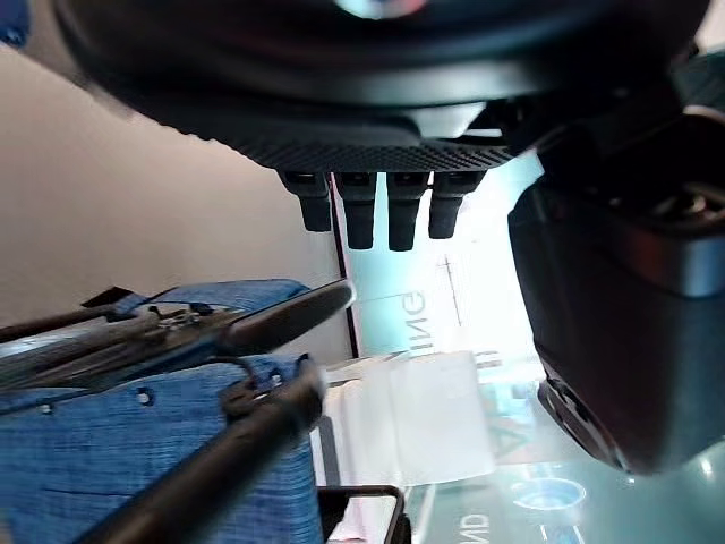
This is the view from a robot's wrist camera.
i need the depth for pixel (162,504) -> Around 0.105 meters.
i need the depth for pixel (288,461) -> Around 0.204 meters.
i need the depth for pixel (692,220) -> Around 0.045 meters.
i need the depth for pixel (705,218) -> Around 0.046 meters.
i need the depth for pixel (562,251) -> Around 0.058 meters.
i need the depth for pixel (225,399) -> Around 0.194 meters.
